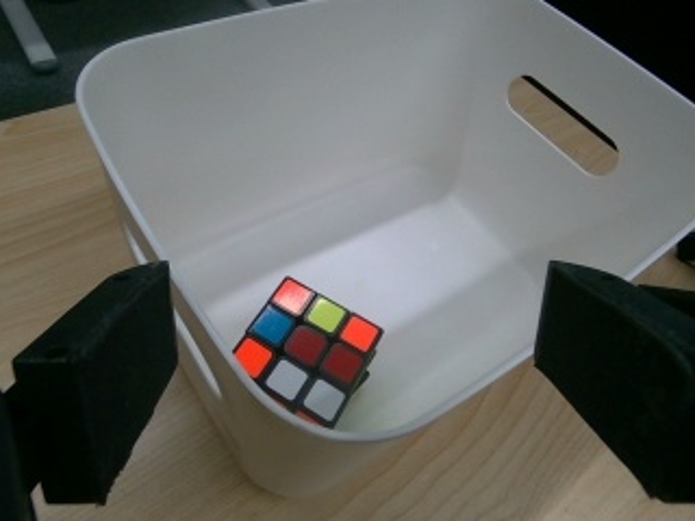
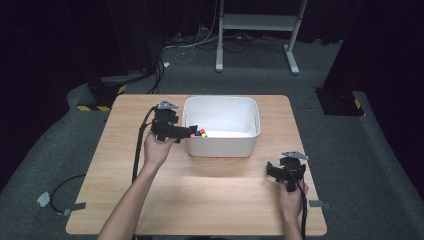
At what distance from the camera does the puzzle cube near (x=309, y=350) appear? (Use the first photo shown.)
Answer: Depth: 8.6 in.
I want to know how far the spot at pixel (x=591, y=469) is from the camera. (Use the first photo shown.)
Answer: 11.2 in or so.
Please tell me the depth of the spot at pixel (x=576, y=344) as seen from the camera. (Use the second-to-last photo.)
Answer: The spot at pixel (x=576, y=344) sits about 3.5 in away.
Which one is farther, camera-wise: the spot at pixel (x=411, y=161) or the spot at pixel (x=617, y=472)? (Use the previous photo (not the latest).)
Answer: That's the spot at pixel (x=411, y=161).
